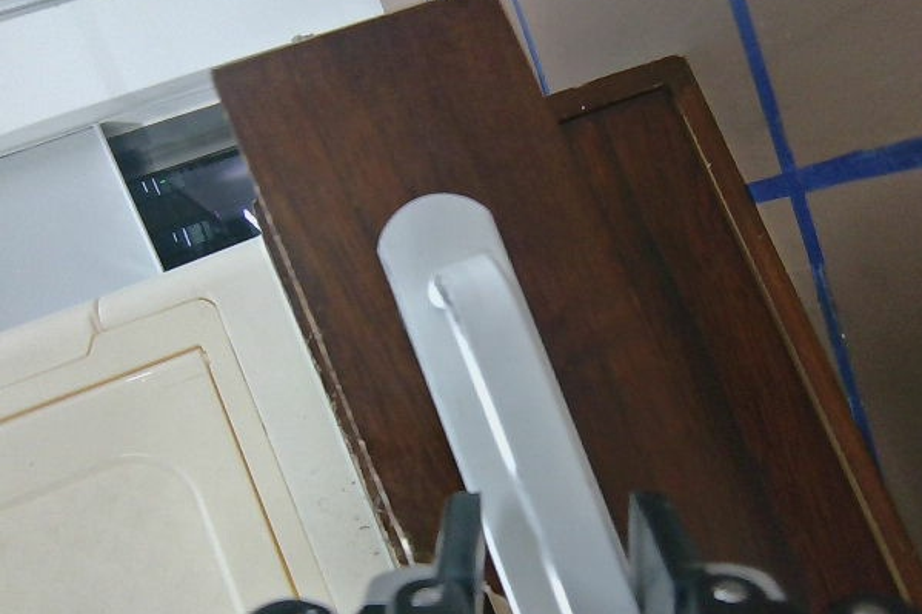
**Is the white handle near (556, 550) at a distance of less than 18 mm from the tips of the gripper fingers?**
Yes.

